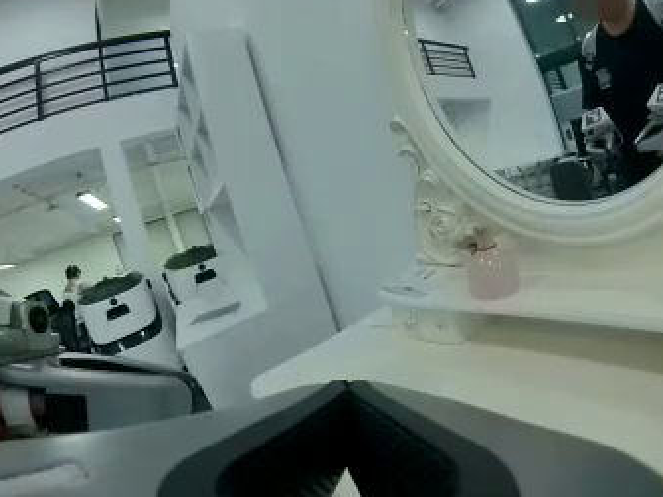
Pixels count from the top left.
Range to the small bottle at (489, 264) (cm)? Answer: 41.2 centimetres
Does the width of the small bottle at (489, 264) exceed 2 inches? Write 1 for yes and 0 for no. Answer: 1
